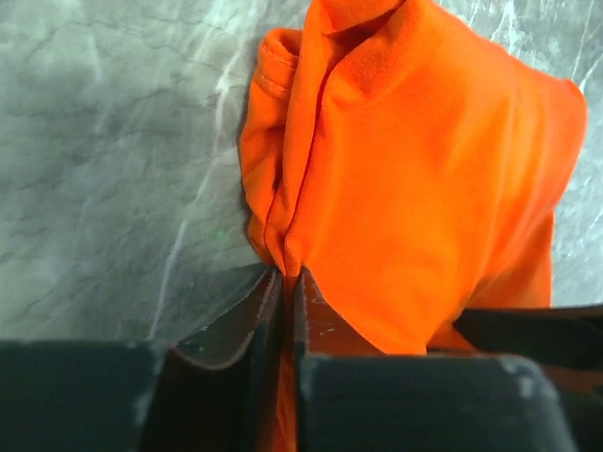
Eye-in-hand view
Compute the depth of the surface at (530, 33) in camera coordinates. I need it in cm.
I'd say 25.6 centimeters.
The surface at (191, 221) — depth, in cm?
Estimated at 12.8 centimeters.
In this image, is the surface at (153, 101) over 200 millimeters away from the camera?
no
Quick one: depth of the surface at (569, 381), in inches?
Around 6.2 inches.
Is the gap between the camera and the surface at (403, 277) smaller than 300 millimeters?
yes
